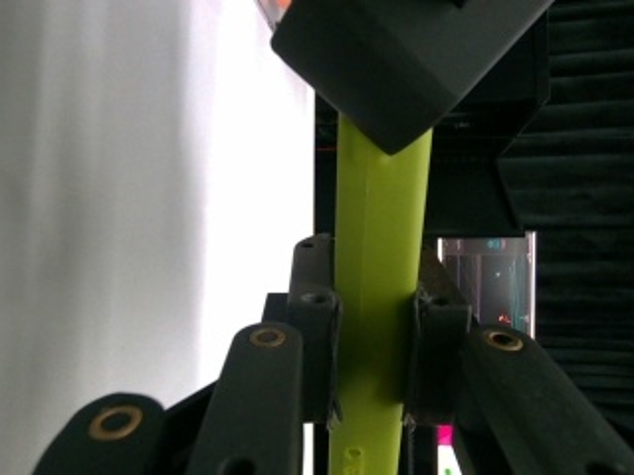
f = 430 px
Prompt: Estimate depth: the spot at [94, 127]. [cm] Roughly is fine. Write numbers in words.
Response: fourteen centimetres

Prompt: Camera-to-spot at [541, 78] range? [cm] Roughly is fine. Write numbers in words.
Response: one hundred thirteen centimetres

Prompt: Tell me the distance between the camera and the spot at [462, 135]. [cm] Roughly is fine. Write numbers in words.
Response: one hundred fifty-six centimetres

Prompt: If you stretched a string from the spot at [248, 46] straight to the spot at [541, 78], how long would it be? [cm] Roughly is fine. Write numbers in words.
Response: one hundred ten centimetres

